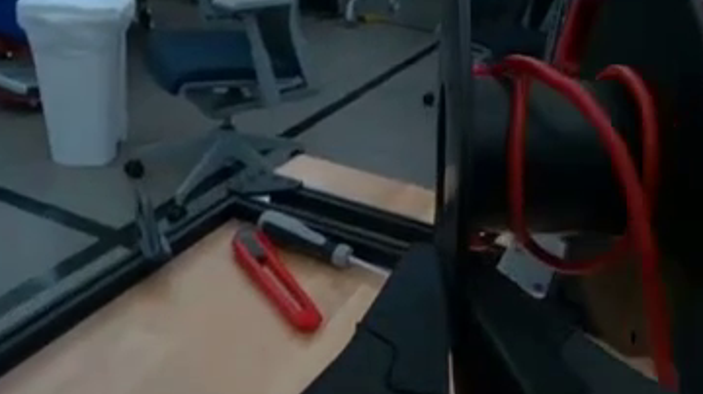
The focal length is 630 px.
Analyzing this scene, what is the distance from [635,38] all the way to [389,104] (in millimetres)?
3299

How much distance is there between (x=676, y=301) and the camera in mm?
100

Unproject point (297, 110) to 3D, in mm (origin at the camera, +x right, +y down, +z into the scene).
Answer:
(-265, -440, 3204)

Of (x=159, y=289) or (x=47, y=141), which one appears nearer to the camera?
(x=159, y=289)

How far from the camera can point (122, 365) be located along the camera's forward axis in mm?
481

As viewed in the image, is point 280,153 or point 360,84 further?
point 360,84

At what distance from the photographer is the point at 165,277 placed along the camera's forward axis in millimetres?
579

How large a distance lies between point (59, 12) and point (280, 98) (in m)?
0.857

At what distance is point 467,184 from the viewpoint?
0.094 metres

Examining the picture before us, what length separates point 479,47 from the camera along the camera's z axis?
2.946 m

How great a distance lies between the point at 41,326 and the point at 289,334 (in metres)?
0.185

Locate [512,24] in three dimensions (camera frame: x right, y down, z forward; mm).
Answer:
(776, -830, 2959)

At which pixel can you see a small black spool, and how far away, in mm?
(569, 149), 109 mm

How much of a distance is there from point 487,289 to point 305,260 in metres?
0.536

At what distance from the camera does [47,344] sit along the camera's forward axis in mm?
496

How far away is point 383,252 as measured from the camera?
616 mm

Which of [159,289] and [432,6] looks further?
[432,6]

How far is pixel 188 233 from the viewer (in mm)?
626
